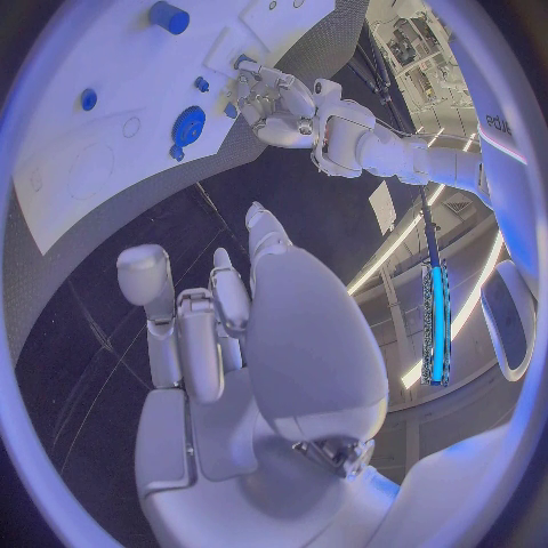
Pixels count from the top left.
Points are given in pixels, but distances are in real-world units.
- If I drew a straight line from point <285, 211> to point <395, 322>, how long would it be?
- 225.1cm.
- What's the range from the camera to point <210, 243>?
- 95.3cm.
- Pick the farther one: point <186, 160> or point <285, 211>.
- Point <285, 211>.
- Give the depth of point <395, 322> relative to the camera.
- 186.6cm.
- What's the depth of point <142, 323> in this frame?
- 57.4cm.
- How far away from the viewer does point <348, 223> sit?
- 102.9cm.
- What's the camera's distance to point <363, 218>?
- 100.1cm.
